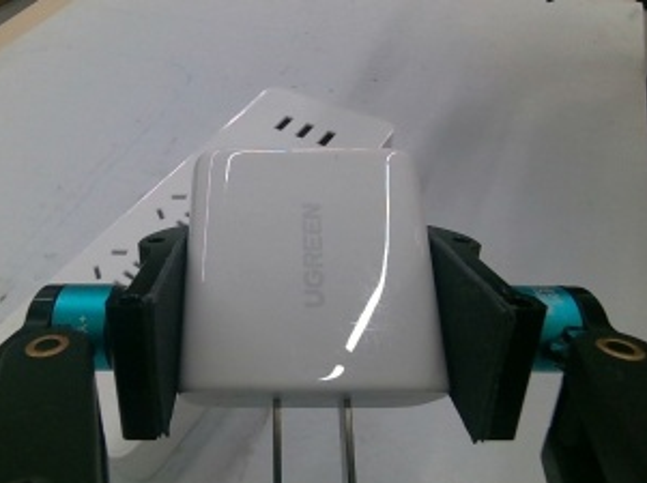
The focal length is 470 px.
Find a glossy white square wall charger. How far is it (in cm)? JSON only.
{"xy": [310, 329], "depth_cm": 9.0}
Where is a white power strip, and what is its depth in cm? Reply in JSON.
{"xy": [286, 121], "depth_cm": 26.8}
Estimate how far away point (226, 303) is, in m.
0.09
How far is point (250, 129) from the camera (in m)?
0.27
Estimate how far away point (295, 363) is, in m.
0.09
